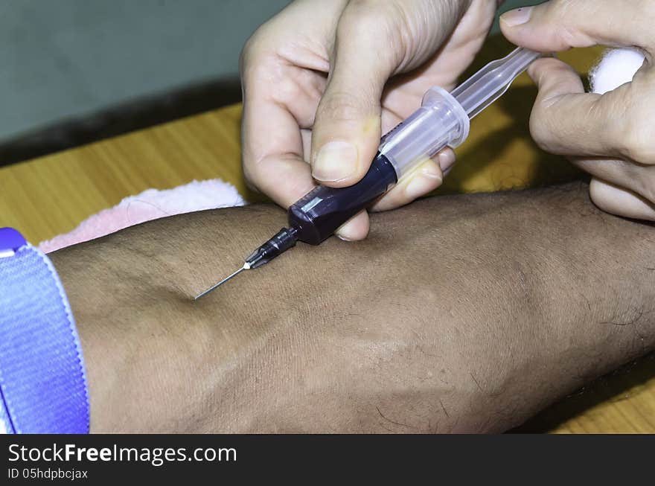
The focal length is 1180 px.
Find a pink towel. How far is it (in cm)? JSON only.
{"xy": [150, 210], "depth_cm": 52.5}
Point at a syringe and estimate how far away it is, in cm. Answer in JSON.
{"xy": [394, 158], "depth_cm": 43.3}
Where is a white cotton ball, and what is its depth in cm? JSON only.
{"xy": [615, 69], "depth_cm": 43.5}
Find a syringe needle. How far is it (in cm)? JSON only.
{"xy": [222, 282], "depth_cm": 41.4}
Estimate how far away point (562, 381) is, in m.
0.446
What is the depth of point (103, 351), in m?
0.377
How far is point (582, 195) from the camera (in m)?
0.484
